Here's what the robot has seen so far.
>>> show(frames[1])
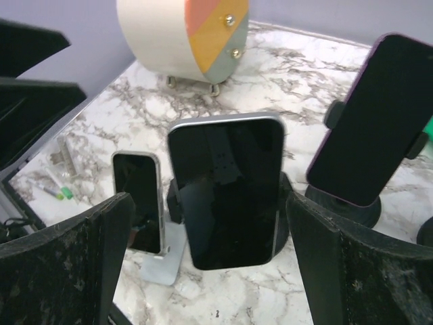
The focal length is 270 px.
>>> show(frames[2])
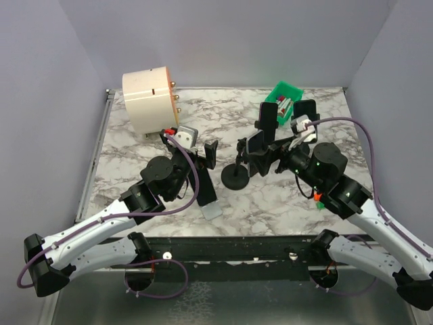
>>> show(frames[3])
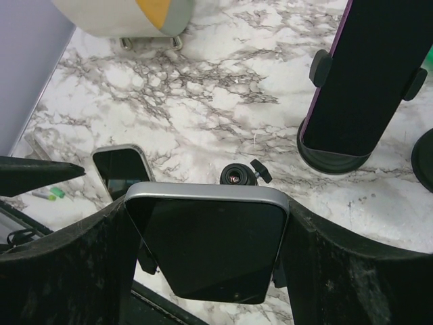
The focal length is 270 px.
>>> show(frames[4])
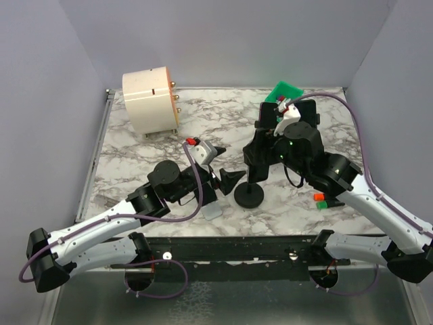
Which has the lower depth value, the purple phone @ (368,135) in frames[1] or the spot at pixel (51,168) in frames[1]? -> The purple phone @ (368,135) in frames[1]
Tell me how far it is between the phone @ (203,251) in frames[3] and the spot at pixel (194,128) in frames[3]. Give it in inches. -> 14.7 inches
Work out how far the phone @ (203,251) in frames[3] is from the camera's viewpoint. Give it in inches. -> 5.5 inches
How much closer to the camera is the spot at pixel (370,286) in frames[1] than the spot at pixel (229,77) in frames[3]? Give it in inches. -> 17.0 inches
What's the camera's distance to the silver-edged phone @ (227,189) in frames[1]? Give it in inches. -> 7.0 inches
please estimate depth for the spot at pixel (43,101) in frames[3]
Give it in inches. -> 24.7 inches
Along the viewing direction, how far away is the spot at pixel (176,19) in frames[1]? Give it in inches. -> 17.4 inches
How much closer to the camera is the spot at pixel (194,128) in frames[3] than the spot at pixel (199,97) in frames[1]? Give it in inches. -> 5.2 inches
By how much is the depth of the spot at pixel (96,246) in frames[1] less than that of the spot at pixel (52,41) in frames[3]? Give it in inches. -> 22.2 inches
